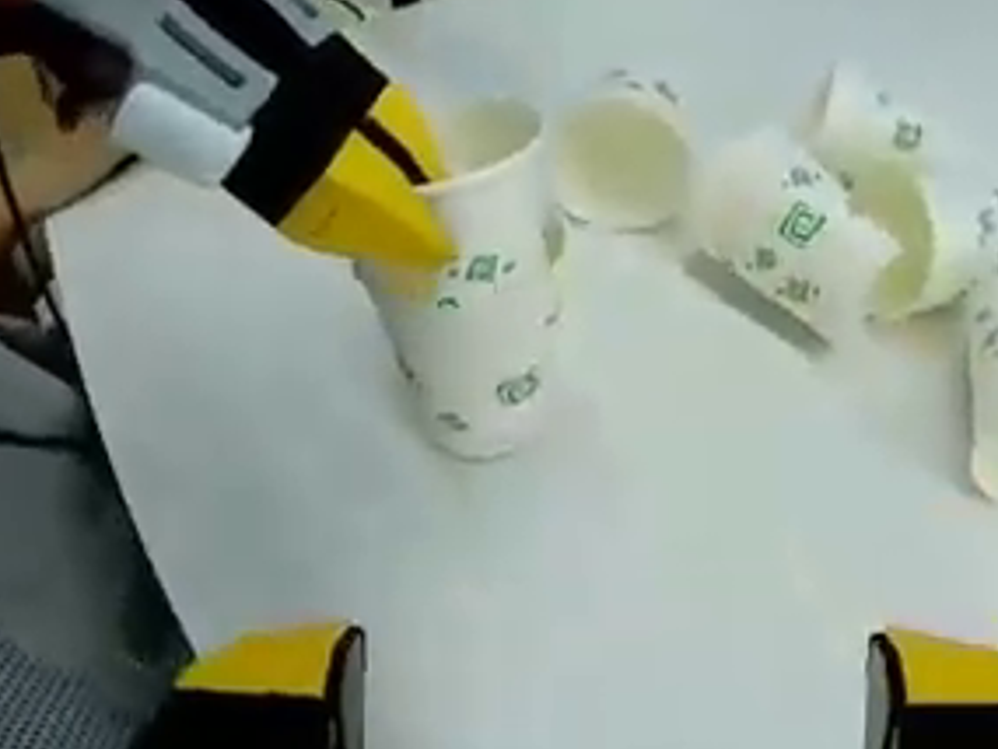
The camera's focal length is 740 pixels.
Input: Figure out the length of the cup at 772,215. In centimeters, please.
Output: 9.1
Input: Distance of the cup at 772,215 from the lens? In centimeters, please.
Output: 30.7
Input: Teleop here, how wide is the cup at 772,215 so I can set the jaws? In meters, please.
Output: 0.058
